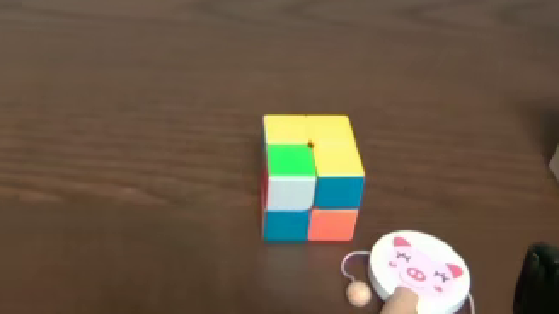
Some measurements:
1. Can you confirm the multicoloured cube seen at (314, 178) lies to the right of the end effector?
Yes.
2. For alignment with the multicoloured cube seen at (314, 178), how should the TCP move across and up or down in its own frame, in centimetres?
right 3.5, down 9.6
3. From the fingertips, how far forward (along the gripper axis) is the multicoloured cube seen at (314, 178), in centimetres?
15.7
